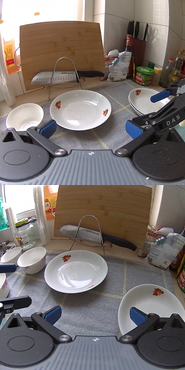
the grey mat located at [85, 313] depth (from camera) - 23 centimetres
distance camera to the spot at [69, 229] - 37 centimetres
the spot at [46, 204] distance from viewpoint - 38 centimetres
